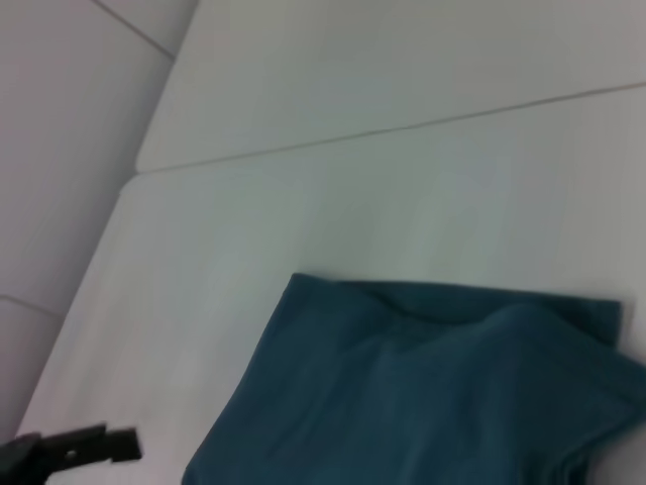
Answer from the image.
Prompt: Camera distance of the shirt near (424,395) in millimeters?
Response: The depth is 361 mm.

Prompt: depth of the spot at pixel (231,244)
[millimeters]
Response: 579 mm, roughly.

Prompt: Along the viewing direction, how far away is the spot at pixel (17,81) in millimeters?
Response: About 771 mm.

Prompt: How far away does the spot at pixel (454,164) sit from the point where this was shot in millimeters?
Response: Close to 429 mm.

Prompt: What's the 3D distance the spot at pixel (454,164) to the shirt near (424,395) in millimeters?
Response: Looks like 163 mm.

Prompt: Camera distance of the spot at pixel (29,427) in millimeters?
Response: 714 mm or so.

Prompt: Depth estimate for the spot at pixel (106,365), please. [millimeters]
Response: It's about 647 mm away.

